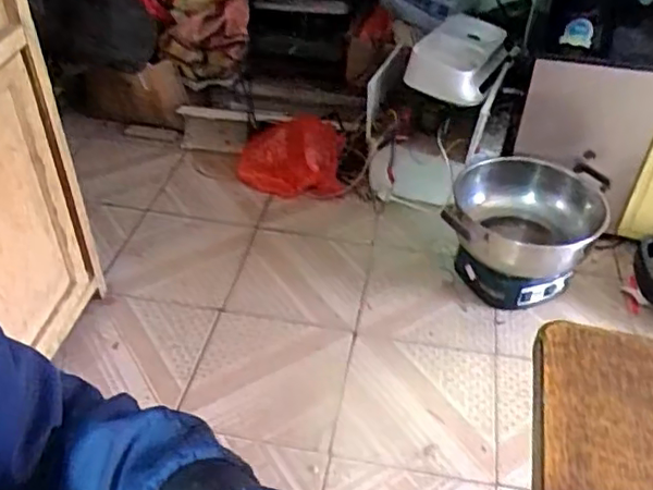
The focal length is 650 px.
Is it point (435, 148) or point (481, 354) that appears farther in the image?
point (435, 148)

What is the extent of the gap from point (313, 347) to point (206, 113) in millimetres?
937

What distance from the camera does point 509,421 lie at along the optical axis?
1259 mm

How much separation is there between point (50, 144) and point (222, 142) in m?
0.821

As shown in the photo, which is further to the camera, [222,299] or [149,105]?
[149,105]

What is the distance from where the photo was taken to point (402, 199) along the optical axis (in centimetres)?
180.3

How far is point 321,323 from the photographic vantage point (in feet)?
4.728

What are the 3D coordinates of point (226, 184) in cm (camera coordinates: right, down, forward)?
(-28.6, -17.4, 188.0)

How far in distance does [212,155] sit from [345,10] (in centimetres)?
59.0

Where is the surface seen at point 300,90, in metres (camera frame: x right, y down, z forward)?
(-0.076, -0.460, 1.953)

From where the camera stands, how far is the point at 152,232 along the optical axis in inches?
69.40

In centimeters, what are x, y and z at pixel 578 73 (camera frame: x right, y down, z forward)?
(55.6, -37.8, 144.4)

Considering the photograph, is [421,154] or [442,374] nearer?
[442,374]

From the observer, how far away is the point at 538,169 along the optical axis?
1.554 m

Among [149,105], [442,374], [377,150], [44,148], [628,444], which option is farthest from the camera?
[149,105]

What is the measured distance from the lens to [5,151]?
1.081 metres

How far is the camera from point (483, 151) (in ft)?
5.360

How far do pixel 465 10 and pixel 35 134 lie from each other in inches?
50.78

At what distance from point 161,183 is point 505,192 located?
3.206ft

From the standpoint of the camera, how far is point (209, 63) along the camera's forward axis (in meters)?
1.999

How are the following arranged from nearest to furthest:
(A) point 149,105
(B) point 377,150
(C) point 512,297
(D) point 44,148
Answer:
(D) point 44,148, (C) point 512,297, (B) point 377,150, (A) point 149,105

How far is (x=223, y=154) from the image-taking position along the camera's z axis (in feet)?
6.514

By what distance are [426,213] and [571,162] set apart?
39.4cm
